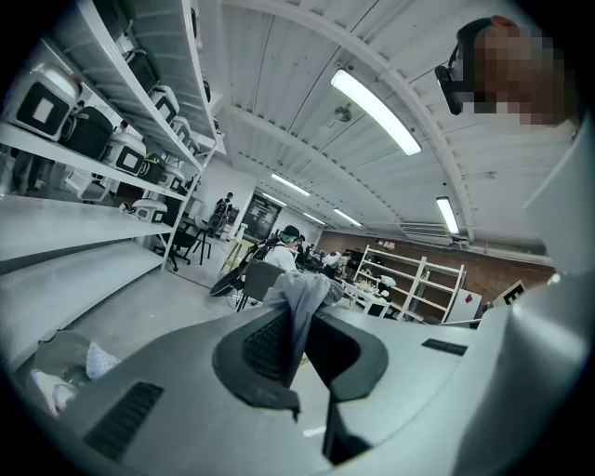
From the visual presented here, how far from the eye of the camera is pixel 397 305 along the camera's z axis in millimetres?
3264

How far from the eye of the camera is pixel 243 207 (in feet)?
15.387

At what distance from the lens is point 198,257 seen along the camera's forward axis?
98.96 inches

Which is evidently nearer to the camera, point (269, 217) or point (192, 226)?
point (192, 226)

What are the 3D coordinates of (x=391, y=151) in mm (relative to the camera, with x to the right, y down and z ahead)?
(1478, -1318, 1741)

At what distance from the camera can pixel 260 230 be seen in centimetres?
493.4

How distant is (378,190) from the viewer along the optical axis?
291.3 cm

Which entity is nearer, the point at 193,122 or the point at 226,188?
the point at 193,122

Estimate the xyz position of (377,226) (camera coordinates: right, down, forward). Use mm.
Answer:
(2966, -342, 4707)

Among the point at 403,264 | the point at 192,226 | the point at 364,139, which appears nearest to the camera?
the point at 364,139

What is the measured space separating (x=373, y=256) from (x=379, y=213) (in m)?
1.609

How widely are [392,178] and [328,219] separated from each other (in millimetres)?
3178

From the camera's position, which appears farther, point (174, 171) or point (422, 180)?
point (422, 180)

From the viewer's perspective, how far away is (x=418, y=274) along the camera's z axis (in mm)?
2819

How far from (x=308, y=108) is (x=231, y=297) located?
9.897 ft

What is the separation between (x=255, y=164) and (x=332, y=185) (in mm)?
2626

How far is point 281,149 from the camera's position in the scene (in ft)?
9.976

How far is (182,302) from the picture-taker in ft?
3.887

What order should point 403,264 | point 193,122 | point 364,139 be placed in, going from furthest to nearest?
point 403,264
point 364,139
point 193,122

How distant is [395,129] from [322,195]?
3.727m

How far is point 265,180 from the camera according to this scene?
4.632m

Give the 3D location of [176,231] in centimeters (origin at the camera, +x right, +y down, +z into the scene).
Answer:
(-186.6, -5.8, 178.8)

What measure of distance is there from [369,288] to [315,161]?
269.8 centimetres
